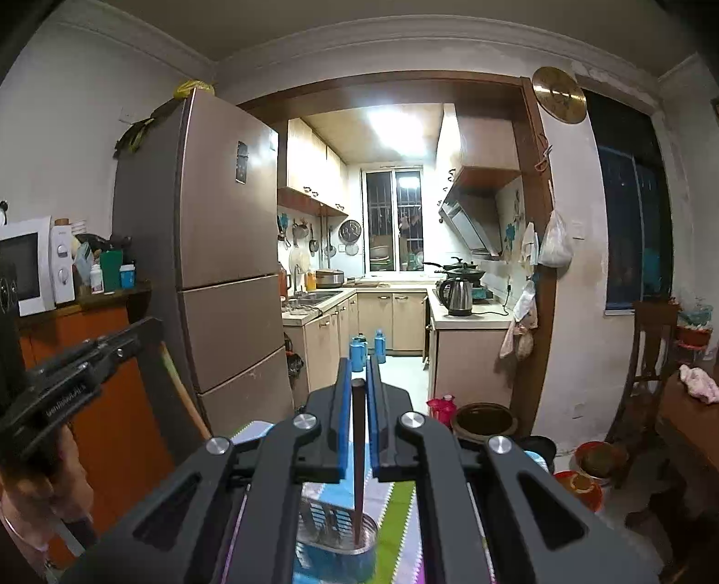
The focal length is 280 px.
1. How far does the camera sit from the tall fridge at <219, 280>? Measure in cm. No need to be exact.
approx. 91 cm
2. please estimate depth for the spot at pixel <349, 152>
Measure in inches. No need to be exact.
approx. 117 in
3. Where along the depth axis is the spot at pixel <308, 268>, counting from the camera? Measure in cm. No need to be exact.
approx. 311 cm
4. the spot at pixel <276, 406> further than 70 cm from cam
yep
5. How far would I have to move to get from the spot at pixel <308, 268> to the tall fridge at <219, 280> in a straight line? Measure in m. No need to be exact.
approx. 2.22 m
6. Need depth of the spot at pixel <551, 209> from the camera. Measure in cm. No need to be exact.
approx. 107 cm
